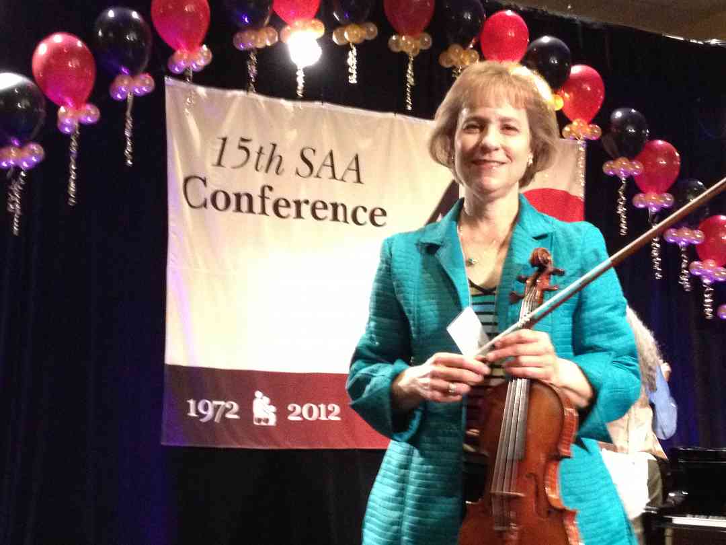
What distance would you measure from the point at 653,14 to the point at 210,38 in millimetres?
3282

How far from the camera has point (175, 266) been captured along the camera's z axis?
3.93m

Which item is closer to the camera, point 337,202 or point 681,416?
point 337,202

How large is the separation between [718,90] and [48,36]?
157 inches

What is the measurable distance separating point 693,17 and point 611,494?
549cm

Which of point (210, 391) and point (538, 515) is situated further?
point (210, 391)

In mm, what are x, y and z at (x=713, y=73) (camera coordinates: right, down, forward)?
(2184, -1241, 5449)

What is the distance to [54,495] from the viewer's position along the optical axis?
12.6ft

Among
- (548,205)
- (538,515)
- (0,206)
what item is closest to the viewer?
(538,515)

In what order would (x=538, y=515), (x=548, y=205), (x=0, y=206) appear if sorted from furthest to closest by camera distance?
1. (x=548, y=205)
2. (x=0, y=206)
3. (x=538, y=515)

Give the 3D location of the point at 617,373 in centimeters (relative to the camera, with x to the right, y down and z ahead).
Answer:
(39, 15, 134)

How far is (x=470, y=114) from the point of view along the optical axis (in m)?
1.55

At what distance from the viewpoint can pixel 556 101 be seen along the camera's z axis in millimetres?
4062

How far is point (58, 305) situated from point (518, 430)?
124 inches

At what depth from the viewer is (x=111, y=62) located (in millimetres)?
3357

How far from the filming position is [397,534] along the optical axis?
1383 millimetres

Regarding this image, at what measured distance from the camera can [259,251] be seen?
161 inches

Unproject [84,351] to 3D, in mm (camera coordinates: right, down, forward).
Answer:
(-1263, 358, 3965)

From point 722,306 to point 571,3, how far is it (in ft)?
7.27

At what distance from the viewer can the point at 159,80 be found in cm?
422

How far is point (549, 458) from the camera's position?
1.23 metres

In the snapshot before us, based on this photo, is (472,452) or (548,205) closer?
(472,452)

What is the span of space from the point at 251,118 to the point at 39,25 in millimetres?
1032
